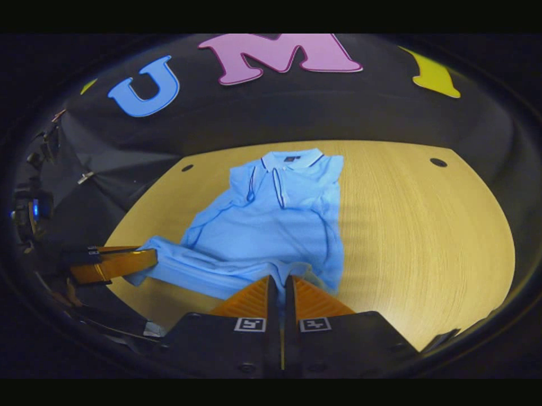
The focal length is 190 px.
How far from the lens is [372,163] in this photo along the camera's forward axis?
0.43 meters

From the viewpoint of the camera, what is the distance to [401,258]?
0.22m

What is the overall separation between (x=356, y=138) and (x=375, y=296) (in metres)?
0.58

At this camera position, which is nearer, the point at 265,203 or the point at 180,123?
the point at 265,203

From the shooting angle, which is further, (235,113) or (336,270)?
(235,113)

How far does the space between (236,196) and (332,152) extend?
32.7cm

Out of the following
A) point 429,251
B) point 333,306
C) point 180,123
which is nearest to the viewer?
point 333,306

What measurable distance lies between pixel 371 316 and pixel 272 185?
406 millimetres

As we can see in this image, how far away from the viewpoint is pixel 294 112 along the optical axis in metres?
0.52

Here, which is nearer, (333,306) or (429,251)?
(333,306)

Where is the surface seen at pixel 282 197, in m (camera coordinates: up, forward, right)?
(0.015, 0.395, 0.025)

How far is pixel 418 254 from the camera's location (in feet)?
0.71

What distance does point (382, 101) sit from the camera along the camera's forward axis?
1.294 feet

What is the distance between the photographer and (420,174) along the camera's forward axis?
1.170ft

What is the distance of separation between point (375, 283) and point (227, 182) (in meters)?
0.47

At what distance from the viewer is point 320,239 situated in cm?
29.8

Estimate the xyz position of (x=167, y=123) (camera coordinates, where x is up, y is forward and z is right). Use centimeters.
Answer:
(35.2, 55.0, -40.5)

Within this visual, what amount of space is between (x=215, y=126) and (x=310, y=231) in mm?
566

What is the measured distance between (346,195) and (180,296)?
40.1 centimetres

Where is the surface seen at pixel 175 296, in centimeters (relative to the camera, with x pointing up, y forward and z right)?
(-18.9, 24.9, -17.4)

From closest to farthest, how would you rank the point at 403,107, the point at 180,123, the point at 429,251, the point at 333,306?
the point at 333,306 < the point at 429,251 < the point at 403,107 < the point at 180,123

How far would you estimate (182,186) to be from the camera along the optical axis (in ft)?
1.97

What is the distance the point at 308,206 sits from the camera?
0.36 metres
